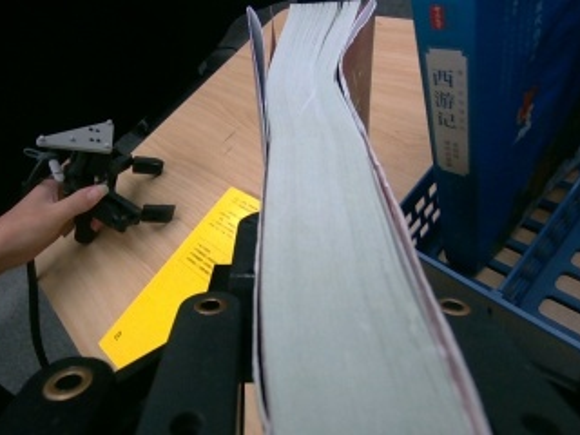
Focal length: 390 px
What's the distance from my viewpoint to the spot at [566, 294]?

11.6 inches

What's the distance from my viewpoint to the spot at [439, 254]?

13.6 inches

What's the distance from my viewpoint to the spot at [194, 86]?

70.0 inches

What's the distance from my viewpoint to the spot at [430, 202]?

12.5 inches

